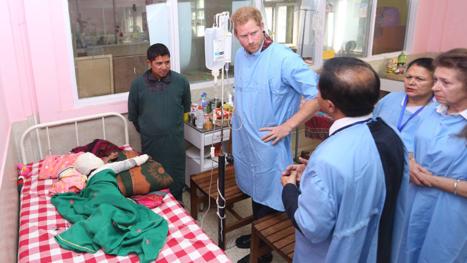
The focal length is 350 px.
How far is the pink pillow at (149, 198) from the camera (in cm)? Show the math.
Endpoints: (130, 198), (167, 190)
Actual size ≈ 24.8 cm
Size in the image = √((167 - 130)² + (198 - 190)²) = 38 px
Distance from the camera = focal length · actual size / size in the image = 350 · 24.8 / 38 = 228.4 cm
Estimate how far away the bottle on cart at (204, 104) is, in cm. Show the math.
Endpoints: (204, 92), (204, 113)
Actual size ≈ 20.1 cm
Size in the image = 113 - 92 = 21 px
Distance from the camera = focal length · actual size / size in the image = 350 · 20.1 / 21 = 335.0 cm
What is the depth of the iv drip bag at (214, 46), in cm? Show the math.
Endpoints: (214, 27), (214, 70)
Actual size ≈ 23.4 cm
Size in the image = 70 - 27 = 43 px
Distance from the camera = focal length · actual size / size in the image = 350 · 23.4 / 43 = 190.5 cm
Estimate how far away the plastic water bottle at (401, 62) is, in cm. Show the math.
Endpoints: (403, 51), (400, 68)
Actual size ≈ 26.0 cm
Size in the image = √((403 - 400)² + (68 - 51)²) = 17 px
Distance from the camera = focal length · actual size / size in the image = 350 · 26.0 / 17 = 535.3 cm
